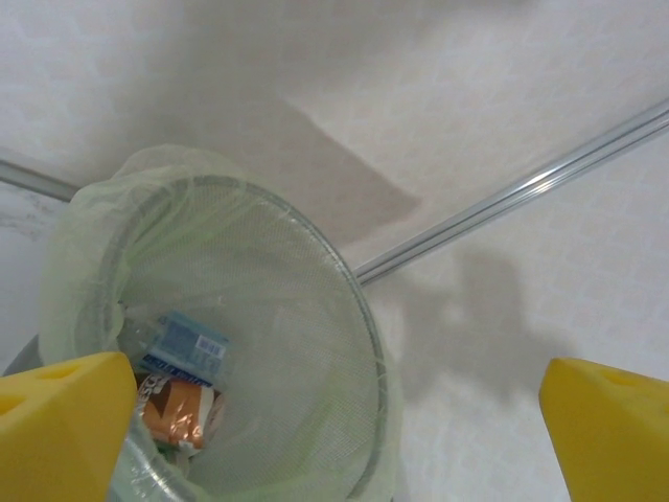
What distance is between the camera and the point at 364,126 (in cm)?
55.2

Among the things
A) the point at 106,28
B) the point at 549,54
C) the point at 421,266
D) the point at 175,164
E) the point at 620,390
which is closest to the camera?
the point at 620,390

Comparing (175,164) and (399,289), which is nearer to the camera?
(175,164)

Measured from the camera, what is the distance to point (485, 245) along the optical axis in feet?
2.594

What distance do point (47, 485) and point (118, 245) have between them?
0.179 meters

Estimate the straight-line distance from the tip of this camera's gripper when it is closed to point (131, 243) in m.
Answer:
0.191

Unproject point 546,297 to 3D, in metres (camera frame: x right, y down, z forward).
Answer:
(0.364, 0.083, 0.696)

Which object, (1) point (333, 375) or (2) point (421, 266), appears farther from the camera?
(2) point (421, 266)

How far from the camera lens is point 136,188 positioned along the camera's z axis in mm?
258

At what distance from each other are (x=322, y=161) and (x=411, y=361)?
0.455m

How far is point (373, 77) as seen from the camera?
48.5cm

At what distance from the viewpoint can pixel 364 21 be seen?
0.419m

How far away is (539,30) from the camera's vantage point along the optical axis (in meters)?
0.466

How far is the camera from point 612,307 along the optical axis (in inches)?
24.82

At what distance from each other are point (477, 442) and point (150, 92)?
0.726m

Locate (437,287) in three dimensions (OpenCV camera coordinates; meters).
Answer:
(0.212, 0.077, 0.833)

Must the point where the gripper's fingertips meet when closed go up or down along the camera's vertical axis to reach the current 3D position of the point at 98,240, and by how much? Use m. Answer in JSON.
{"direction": "up", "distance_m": 0.035}

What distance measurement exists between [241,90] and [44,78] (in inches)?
7.81

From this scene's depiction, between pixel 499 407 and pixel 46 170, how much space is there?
0.770 meters

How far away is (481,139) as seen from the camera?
0.623m

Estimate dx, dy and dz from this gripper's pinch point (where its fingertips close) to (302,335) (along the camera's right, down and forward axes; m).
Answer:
(-0.033, 0.062, 0.340)

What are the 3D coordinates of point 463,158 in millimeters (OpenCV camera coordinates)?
(209, -145, 654)

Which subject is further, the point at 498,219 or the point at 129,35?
the point at 498,219

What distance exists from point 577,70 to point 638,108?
17.9cm

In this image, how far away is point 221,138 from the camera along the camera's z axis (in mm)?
526

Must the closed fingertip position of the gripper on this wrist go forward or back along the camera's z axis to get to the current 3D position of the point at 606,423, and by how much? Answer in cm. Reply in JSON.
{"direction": "back", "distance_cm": 2.2}

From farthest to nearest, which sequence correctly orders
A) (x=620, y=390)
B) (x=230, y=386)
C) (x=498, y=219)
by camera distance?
(x=498, y=219) > (x=230, y=386) > (x=620, y=390)
